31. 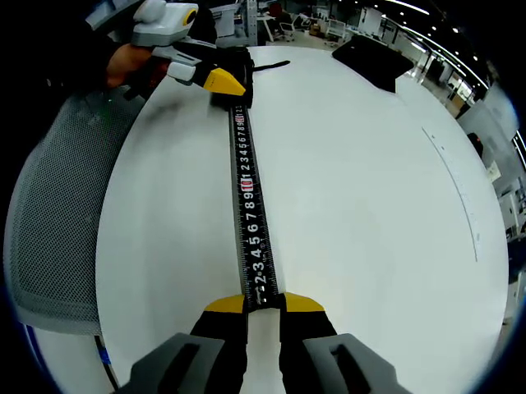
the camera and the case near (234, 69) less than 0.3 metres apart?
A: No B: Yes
B
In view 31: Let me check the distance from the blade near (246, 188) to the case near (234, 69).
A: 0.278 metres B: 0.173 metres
B
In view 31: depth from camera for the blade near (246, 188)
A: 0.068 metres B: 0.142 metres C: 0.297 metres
B
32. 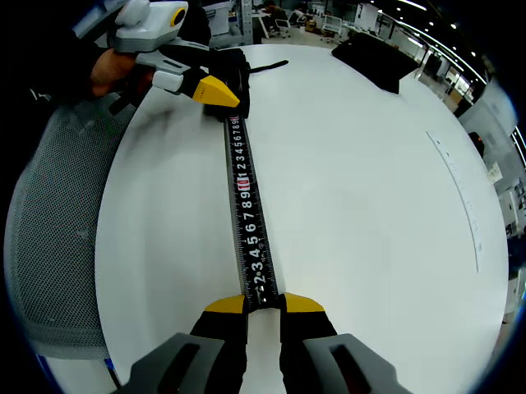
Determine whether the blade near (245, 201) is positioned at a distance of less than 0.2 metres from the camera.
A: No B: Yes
B
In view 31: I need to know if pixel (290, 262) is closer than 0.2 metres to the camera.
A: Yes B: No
A
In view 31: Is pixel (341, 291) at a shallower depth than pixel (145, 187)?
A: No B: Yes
B
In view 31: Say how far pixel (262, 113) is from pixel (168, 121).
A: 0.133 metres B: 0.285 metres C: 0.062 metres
A
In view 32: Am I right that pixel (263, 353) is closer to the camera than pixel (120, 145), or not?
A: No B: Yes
B
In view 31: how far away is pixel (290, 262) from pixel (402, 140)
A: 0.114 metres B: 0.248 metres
B
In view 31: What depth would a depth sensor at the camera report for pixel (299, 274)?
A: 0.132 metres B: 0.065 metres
A
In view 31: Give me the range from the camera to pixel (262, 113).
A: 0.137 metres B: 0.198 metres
B
